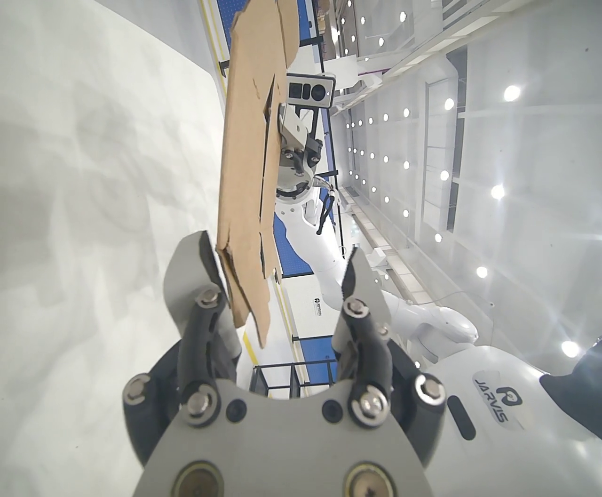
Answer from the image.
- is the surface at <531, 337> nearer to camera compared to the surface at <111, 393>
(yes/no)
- no
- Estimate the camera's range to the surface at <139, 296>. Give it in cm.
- Estimated at 24.7 centimeters.
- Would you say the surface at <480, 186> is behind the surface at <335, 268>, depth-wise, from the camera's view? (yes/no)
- yes
